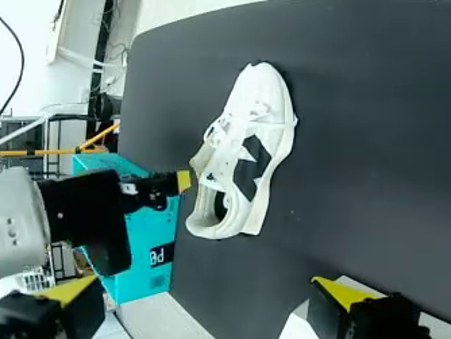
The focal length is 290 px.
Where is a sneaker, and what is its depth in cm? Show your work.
Location: (243, 155)
Edges: (209, 238), (274, 68)
Size in pixels = sqrt((274 - 209)^2 + (238 - 68)^2) = 182 px
Physical size: about 27.8 cm
Depth = focal length * physical size / size in pixels = 290 * 27.8 / 182 = 44.3 cm
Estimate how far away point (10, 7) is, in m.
2.116
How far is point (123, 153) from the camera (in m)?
0.895
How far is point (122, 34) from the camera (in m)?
2.717
